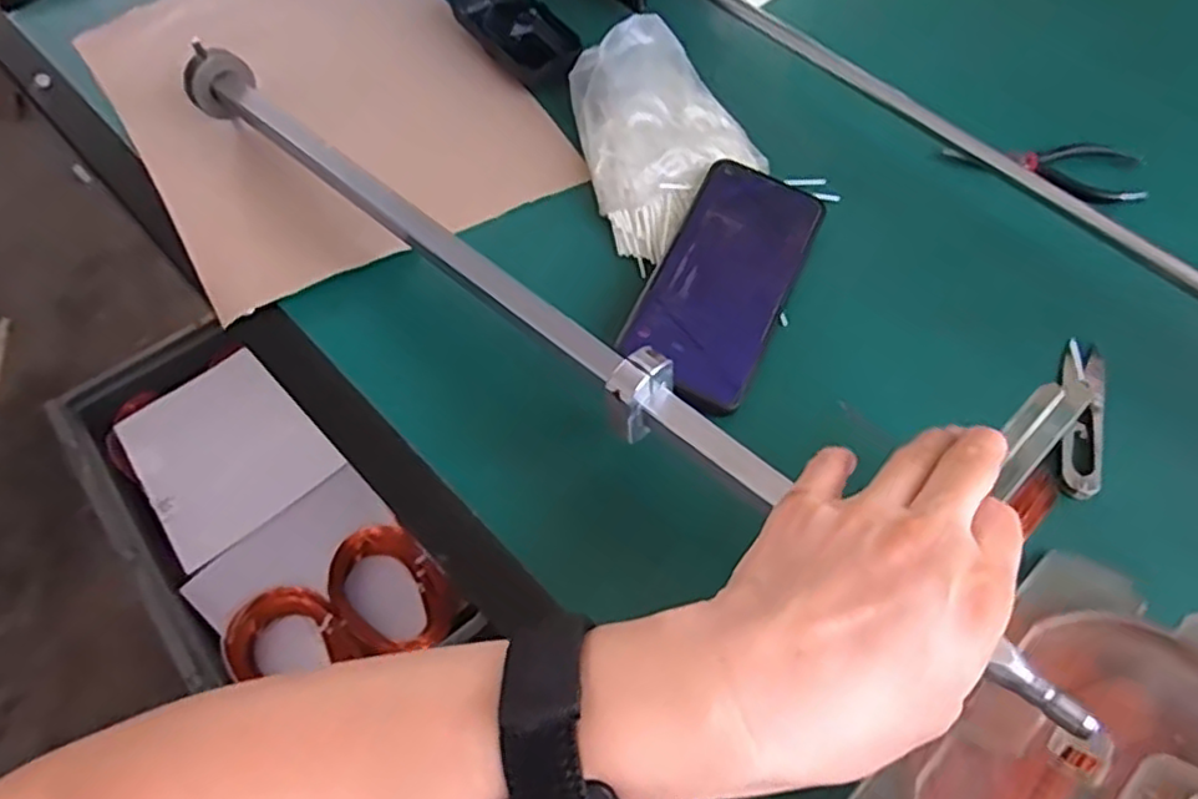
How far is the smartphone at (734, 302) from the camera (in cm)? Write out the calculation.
Edge pixels: (785, 183), (680, 397)
Real span parallel to the image plane ≈ 13.8 cm
Span in pixels = √((785 - 680)² + (397 - 183)²) = 238 px
Focal length ≈ 770 px
Depth = focal length · real span / span in pixels = 770 · 13.8 / 238 = 44.6 cm
